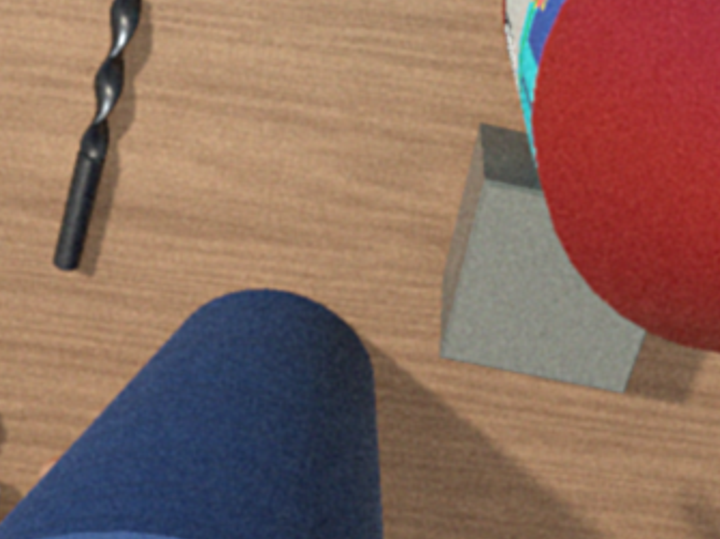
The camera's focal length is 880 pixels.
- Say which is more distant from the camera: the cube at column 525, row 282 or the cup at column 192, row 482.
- The cube, I'd say.
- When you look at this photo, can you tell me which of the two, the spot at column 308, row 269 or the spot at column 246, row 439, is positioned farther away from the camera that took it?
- Probably the spot at column 308, row 269.
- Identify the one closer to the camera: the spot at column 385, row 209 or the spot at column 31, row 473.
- The spot at column 385, row 209 is nearer the lens.
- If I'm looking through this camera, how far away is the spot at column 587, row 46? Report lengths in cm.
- The depth is 10.2 cm.
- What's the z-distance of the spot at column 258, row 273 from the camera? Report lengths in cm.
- About 24.6 cm from the camera.
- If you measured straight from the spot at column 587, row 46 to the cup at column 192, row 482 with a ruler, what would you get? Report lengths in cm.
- Estimated: 10.0 cm.
